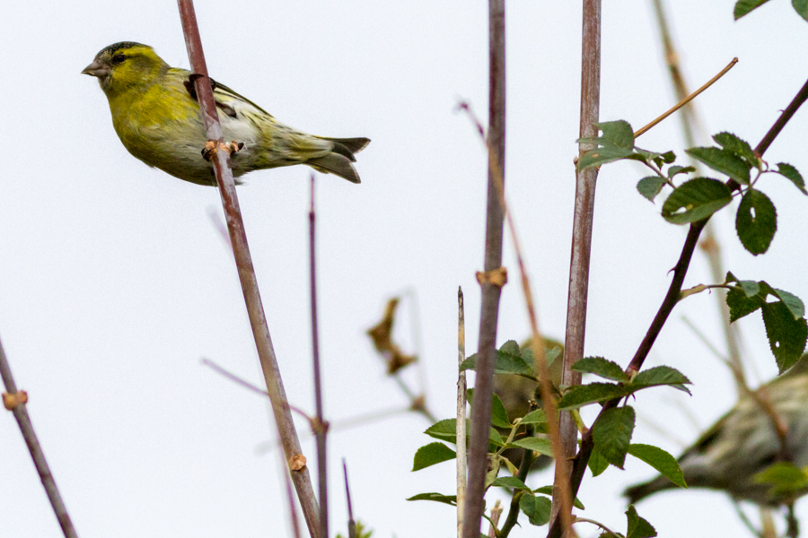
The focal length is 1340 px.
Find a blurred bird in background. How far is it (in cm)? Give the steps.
Position in the image: (523, 397)
Edge pixels: (514, 464), (542, 338)
Size in pixels = √((542 - 514)² + (464 - 338)²) = 129 px
Physical size ≈ 6.3 cm
Depth = focal length × physical size / size in pixels = 1340 × 6.3 / 129 = 65.4 cm
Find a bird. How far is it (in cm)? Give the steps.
Position in the image: (181, 127)
Edge pixels: (82, 71), (359, 181)
Size in pixels = √((359 - 82)² + (181 - 71)²) = 298 px
Physical size ≈ 10.6 cm
Depth = focal length × physical size / size in pixels = 1340 × 10.6 / 298 = 47.7 cm
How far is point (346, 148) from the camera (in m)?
0.52
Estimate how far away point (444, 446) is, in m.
0.29
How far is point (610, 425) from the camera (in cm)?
25.9
